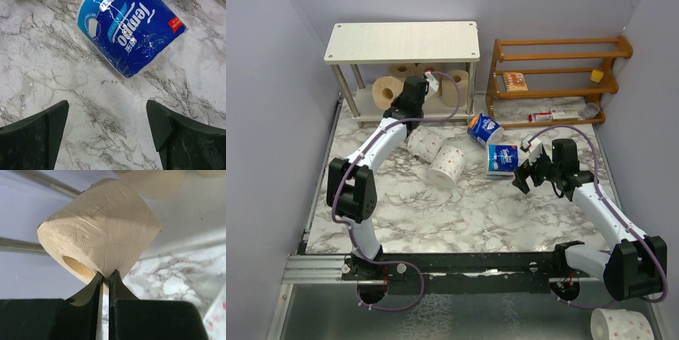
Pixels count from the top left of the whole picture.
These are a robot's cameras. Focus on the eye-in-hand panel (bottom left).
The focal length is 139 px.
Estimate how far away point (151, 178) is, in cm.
23.1
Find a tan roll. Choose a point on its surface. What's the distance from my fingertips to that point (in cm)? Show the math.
Where the fingertips would meet: at (107, 274), depth ≈ 14.9 cm
Tan roll: at (102, 230), depth ≈ 12.5 cm
Forward = object depth - fingertip depth = 12.5 - 14.9 = -2.4 cm
Right of the fingertips ≈ -0.3 cm
Down from the fingertips ≈ -4.2 cm
Straight-line distance = sqrt(forward^2 + right^2 + down^2) = sqrt((-2.4)^2 + (-0.3)^2 + (-4.2)^2) = 4.8 cm
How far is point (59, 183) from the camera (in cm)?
31.8
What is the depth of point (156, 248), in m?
0.29
